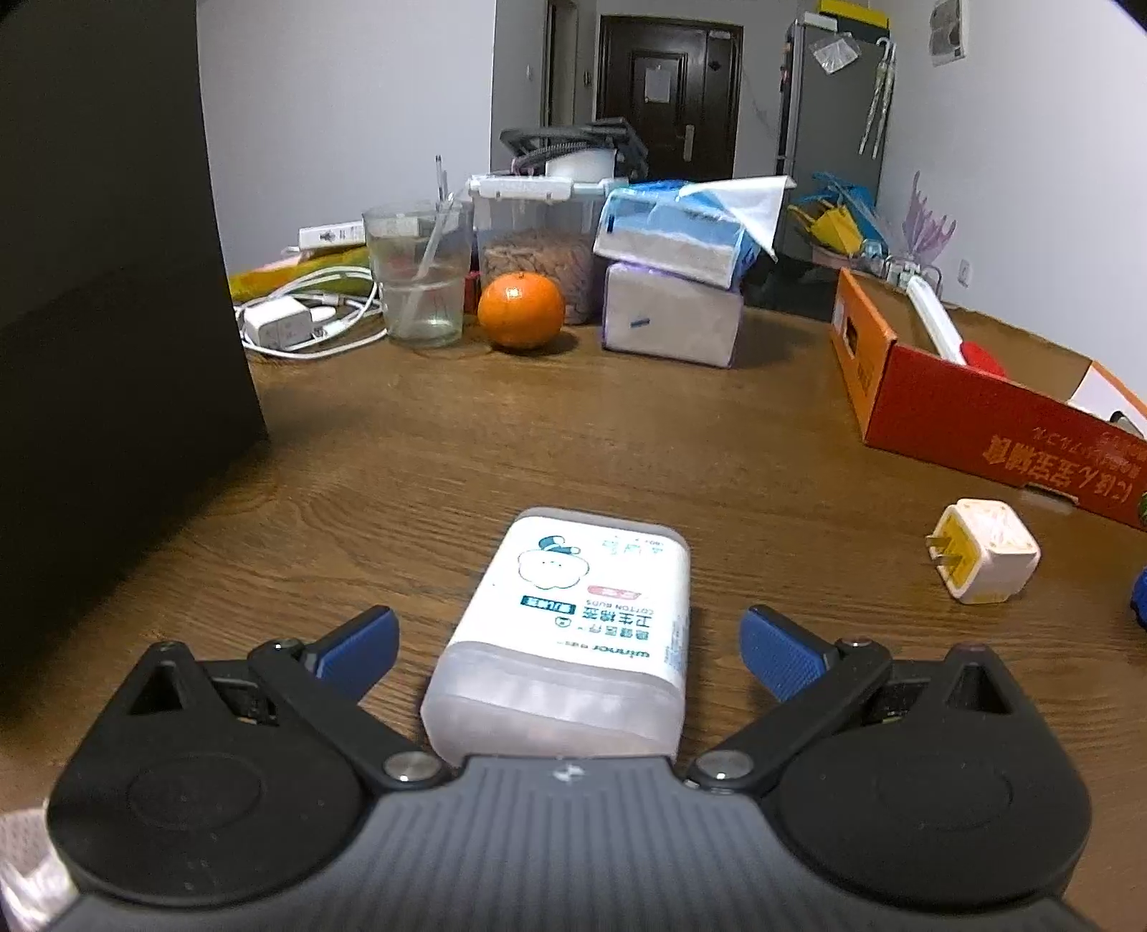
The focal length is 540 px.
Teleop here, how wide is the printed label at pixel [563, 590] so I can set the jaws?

0.059 m

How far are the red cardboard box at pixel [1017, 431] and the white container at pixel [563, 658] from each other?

0.319 m

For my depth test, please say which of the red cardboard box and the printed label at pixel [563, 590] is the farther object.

the red cardboard box

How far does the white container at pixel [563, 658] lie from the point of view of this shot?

0.128 m

